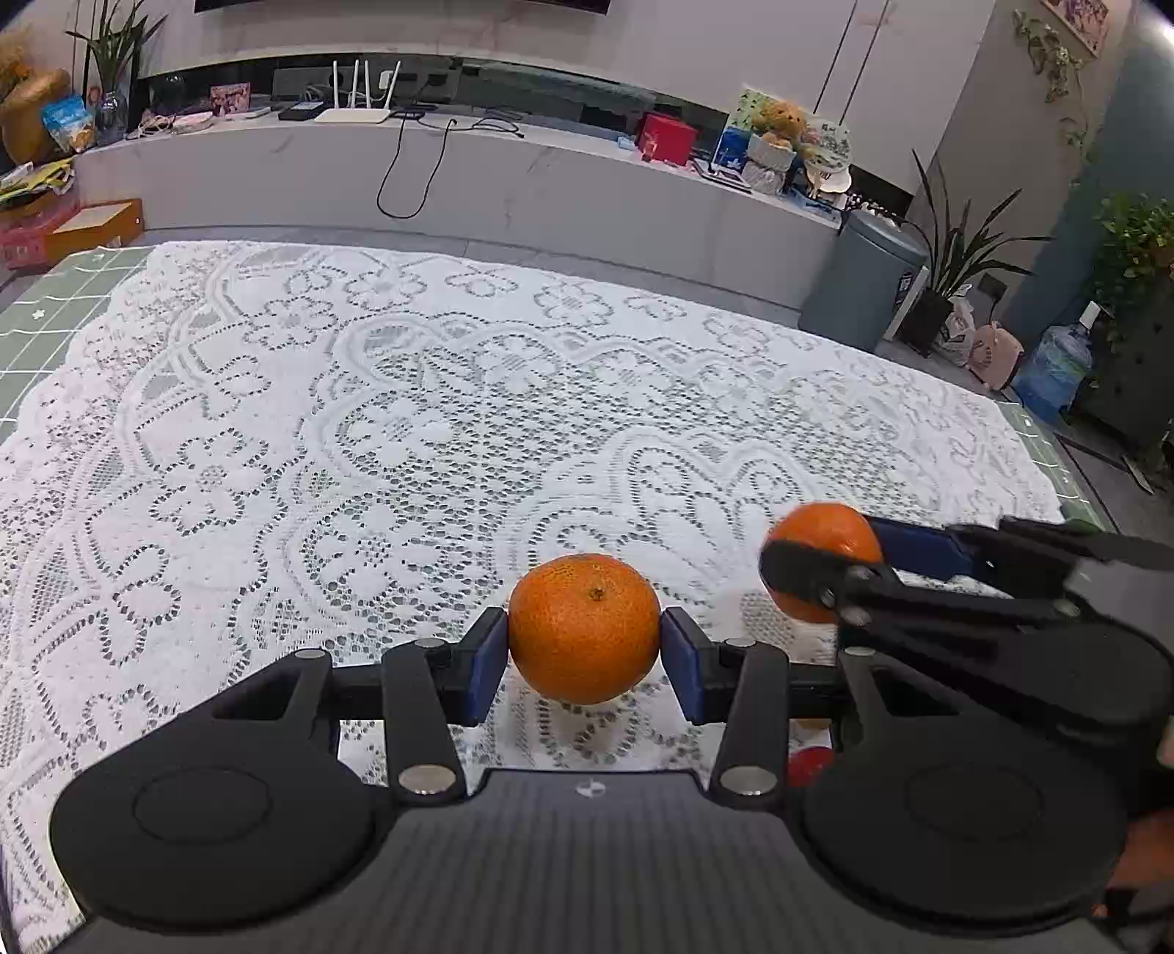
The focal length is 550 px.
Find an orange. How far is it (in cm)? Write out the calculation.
Pixel: (585, 617)
Opposite edges: (584, 554), (584, 704)
Size in the image = 704 - 554 = 150 px
Real size: about 4.2 cm
Distance from the camera = focal length * real size / size in the image = 550 * 4.2 / 150 = 15.4 cm
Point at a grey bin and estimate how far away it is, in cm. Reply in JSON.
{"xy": [850, 306], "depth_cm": 133.1}
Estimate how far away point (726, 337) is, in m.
0.422
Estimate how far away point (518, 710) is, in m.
0.188
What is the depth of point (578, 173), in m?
1.240
